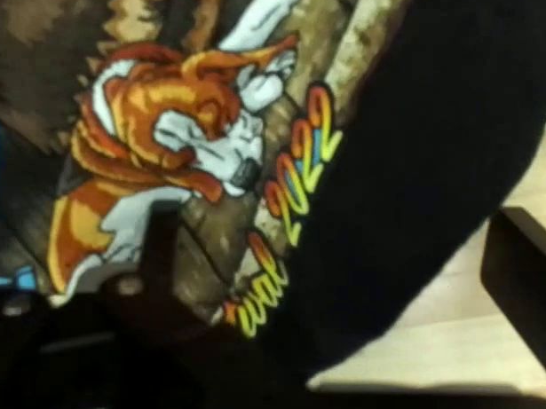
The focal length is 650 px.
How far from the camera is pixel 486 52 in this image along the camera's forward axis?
136 mm

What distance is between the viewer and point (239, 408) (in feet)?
0.273

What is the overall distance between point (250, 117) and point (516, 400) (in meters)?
0.073

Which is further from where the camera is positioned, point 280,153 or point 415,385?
point 415,385

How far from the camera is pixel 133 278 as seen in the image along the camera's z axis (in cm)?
11.7

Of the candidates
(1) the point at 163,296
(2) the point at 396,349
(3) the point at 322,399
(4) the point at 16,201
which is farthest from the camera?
(2) the point at 396,349

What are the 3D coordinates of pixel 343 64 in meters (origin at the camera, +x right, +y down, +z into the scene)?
(0.014, -0.029, 0.134)

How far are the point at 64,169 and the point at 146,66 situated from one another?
30 millimetres

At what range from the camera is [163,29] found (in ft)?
0.413

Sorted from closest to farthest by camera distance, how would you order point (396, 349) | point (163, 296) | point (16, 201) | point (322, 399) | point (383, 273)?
point (322, 399) < point (163, 296) < point (16, 201) < point (383, 273) < point (396, 349)

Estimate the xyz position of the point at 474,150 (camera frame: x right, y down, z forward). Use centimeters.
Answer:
(4.4, -1.2, 14.7)

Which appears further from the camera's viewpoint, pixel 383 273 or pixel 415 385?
pixel 415 385

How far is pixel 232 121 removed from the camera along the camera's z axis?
138mm

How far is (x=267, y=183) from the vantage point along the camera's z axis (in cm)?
14.7

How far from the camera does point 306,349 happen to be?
6.66 inches

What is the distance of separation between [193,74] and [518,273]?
3.38 inches

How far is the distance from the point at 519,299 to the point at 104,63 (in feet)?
0.345

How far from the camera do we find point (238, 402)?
8.4 centimetres

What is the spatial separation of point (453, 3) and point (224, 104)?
0.050m

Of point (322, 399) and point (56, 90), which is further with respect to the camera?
point (56, 90)

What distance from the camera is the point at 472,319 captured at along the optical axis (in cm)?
19.2

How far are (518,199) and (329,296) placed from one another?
0.058 meters

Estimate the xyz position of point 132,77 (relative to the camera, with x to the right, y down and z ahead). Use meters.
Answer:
(-0.029, -0.026, 0.130)
